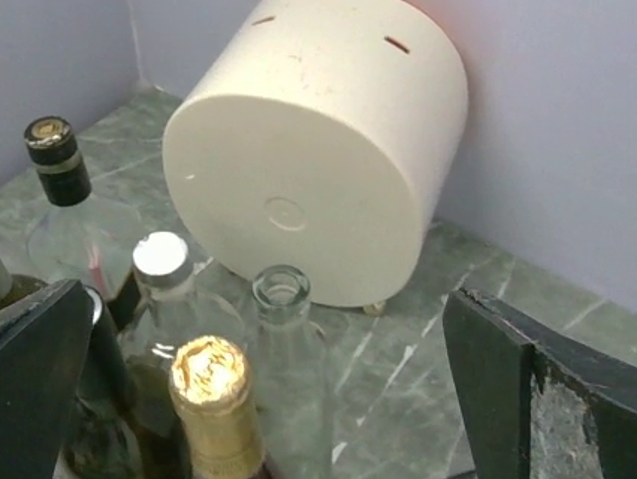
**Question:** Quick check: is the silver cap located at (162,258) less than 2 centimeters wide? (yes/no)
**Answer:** no

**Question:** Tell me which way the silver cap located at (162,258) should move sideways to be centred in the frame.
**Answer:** right

